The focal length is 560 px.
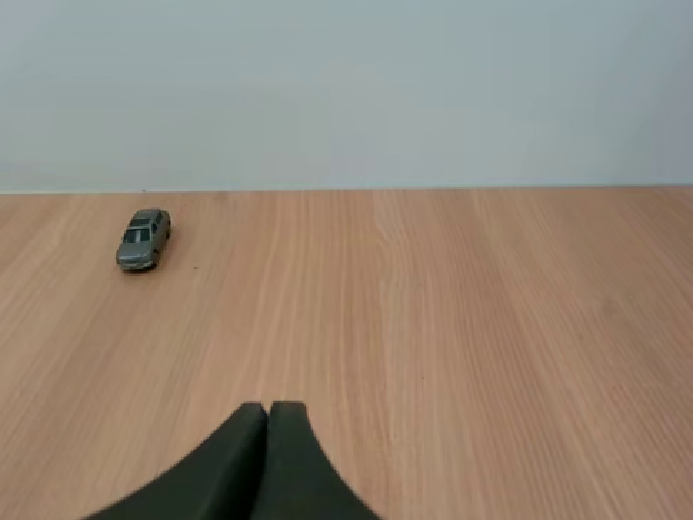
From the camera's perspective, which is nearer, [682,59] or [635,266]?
[635,266]

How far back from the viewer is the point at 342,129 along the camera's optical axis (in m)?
0.460

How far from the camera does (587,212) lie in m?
0.449

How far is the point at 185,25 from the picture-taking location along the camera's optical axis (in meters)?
0.413

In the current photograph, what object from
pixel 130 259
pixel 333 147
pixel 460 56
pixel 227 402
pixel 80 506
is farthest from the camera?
pixel 333 147

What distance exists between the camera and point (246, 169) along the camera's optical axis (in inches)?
18.85

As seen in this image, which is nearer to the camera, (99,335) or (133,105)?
(99,335)

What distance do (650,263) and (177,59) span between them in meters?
0.379

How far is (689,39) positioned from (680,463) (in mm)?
327

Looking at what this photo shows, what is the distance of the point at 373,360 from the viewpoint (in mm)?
311

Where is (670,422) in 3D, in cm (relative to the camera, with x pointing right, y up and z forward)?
(16.0, -8.0, 27.3)

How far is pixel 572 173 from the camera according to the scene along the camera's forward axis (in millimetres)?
484

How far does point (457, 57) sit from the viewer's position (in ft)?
1.407

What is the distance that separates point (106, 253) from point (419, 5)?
294 mm

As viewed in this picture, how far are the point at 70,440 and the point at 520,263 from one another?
29.9 centimetres

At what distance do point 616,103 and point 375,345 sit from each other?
0.969 ft

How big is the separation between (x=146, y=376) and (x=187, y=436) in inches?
2.07

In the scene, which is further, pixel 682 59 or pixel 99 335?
pixel 682 59

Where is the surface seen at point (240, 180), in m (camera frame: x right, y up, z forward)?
(-0.093, 0.069, 0.485)

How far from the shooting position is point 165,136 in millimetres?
462

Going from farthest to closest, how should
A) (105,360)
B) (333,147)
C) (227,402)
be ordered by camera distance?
(333,147), (105,360), (227,402)

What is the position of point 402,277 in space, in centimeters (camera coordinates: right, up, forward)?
(3.7, -1.2, 37.7)

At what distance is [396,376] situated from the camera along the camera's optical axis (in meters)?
0.301
